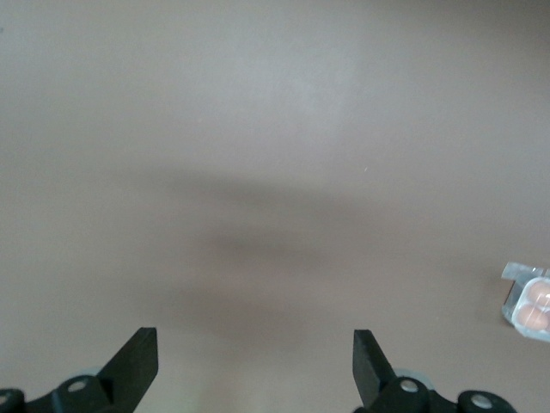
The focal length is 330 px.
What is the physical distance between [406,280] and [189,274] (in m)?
0.380

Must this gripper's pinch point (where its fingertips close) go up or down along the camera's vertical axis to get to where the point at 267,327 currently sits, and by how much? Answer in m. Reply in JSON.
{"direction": "down", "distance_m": 0.151}

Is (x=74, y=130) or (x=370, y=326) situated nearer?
(x=74, y=130)

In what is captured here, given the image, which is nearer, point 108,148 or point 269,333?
point 108,148

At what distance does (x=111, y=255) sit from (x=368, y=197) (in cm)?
45.0

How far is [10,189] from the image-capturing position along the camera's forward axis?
1.793 ft

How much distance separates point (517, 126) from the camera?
523mm

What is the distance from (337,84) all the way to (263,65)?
11.6 centimetres

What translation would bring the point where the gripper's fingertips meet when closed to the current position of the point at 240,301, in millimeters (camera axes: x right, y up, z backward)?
(-56, -100, -429)

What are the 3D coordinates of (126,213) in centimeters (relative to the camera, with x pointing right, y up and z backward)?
(-25.3, -0.6, -55.6)

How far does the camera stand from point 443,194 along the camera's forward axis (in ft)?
1.801

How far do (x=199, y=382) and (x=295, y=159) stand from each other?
45.7 cm

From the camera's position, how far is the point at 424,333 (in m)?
0.609

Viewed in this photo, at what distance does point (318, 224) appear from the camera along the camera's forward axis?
0.561 metres

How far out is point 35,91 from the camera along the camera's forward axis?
511 millimetres

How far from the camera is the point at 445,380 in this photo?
0.632m

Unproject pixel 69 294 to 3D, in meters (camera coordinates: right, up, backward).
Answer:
(-0.373, -0.151, -0.591)

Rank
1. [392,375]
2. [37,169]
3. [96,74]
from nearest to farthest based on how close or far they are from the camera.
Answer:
[392,375] → [96,74] → [37,169]

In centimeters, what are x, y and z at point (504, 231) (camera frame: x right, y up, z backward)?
(38.8, -3.7, -56.4)

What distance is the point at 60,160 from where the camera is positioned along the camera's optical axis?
53.5cm

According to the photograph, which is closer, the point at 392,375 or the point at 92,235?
the point at 392,375

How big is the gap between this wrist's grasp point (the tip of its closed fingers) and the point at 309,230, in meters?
0.405

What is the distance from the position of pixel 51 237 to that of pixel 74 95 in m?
0.242

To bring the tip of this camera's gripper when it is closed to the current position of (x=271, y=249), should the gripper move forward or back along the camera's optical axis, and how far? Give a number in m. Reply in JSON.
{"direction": "forward", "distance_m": 0.407}

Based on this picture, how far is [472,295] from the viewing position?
0.592 metres

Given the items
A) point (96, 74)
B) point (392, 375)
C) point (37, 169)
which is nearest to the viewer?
point (392, 375)

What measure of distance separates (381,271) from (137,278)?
0.428 m
